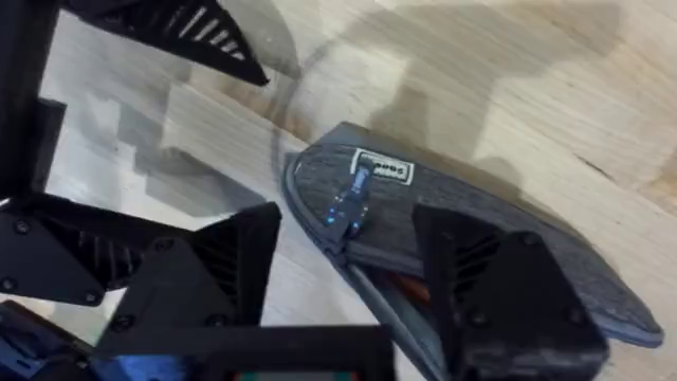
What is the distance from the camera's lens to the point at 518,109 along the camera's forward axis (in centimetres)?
25.3

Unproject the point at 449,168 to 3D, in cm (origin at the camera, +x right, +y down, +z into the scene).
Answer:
(7.4, -1.1, 27.1)

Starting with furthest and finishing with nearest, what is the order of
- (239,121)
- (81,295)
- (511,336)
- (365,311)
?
(365,311), (239,121), (81,295), (511,336)

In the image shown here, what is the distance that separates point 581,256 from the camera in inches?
9.33

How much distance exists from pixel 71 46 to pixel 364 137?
0.755ft

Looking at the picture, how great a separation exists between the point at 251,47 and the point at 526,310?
235 mm

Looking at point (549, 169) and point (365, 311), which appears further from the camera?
point (365, 311)

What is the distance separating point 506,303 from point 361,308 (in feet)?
0.69

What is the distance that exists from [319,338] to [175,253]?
2.73 inches

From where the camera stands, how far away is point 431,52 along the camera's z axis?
0.25m

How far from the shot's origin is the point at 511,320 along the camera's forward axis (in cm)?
11.1

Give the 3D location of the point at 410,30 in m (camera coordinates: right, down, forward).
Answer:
(0.044, -0.100, 0.249)

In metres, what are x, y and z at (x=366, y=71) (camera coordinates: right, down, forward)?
(0.016, -0.077, 0.261)

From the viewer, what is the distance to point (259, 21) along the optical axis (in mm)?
262

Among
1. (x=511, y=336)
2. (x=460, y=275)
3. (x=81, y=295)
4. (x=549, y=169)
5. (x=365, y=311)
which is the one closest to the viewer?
(x=511, y=336)

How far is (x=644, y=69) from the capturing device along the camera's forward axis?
0.24m

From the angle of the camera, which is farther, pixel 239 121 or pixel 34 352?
pixel 34 352

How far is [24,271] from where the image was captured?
0.18m

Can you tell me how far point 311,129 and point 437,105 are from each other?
8.9 centimetres

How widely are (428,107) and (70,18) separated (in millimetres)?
267

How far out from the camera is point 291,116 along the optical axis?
0.28m

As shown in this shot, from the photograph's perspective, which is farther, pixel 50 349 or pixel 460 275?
pixel 50 349

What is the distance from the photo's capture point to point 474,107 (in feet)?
0.84
